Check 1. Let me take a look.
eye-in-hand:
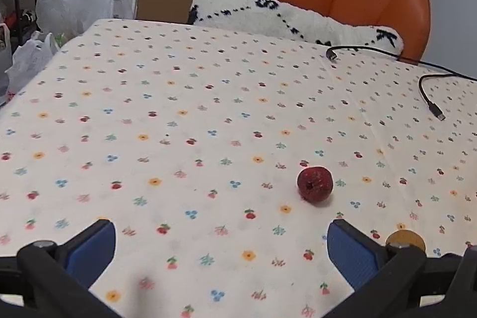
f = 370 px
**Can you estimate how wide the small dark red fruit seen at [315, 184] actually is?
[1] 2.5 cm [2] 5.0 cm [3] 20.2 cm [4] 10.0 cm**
1

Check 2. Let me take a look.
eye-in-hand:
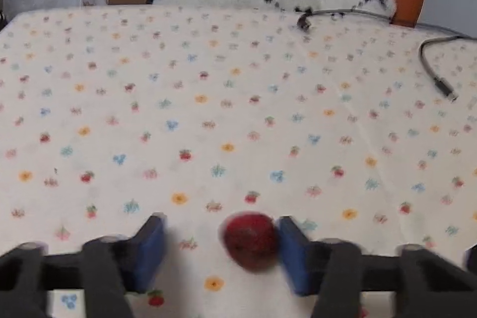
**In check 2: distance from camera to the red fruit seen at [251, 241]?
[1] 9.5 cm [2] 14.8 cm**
2

